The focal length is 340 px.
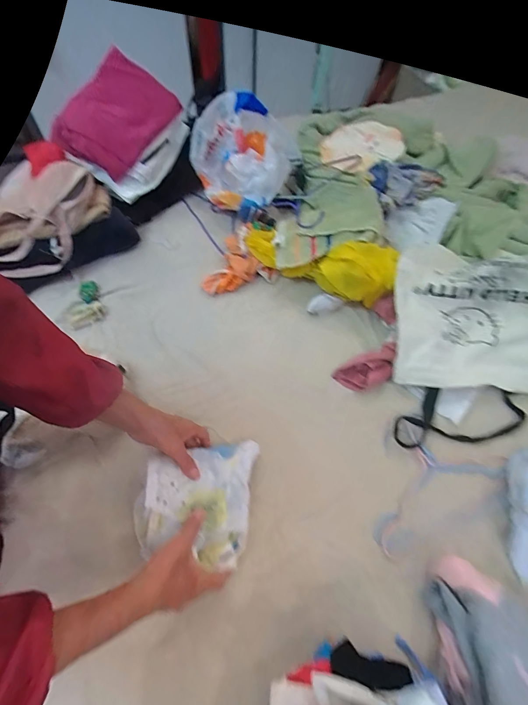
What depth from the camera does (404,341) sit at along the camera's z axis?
63.2 centimetres

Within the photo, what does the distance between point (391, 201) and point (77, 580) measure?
0.89 metres

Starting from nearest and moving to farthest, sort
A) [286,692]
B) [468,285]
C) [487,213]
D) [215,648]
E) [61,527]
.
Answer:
1. [286,692]
2. [215,648]
3. [61,527]
4. [468,285]
5. [487,213]

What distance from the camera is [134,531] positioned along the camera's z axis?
0.49 metres

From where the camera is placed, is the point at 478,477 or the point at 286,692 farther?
the point at 478,477

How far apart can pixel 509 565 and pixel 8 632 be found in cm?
59.8

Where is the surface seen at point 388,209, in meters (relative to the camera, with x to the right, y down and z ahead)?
(0.279, -0.321, 0.760)

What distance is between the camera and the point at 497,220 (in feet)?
2.41

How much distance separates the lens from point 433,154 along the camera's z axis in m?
0.99

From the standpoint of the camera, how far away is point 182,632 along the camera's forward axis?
454 mm

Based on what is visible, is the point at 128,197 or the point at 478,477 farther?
the point at 128,197

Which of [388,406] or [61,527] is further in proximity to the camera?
[388,406]

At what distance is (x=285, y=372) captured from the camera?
2.156 feet

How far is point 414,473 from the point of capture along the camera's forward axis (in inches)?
22.28

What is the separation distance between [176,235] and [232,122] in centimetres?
30.4

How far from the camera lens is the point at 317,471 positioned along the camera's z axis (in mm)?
569

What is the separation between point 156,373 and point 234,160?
539 mm

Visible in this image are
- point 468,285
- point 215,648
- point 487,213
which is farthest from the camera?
point 487,213

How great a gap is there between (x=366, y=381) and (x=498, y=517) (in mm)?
285

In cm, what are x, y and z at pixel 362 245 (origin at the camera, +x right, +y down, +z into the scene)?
(19.4, -20.9, 66.5)

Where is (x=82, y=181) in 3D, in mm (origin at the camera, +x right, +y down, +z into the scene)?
(-408, -385, 764)

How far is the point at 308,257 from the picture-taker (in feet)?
2.30

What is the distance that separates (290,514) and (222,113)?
2.904 feet
